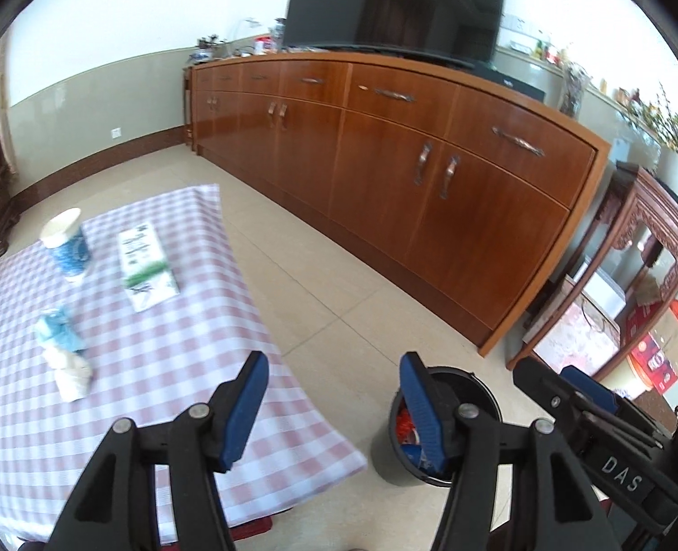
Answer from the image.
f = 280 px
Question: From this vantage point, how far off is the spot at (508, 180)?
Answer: 56.8 cm.

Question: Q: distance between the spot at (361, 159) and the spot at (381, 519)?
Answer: 102.9 cm.

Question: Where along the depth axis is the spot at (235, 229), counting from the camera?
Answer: 115.1 cm.

